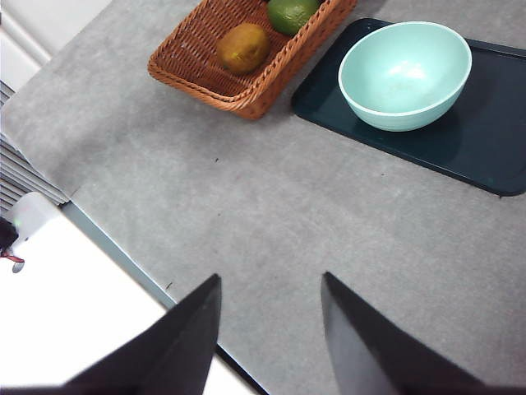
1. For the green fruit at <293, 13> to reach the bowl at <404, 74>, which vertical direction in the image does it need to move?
down
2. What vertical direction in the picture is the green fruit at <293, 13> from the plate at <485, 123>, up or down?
up
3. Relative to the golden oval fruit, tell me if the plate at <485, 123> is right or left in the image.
right
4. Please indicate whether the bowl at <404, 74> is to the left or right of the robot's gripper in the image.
right
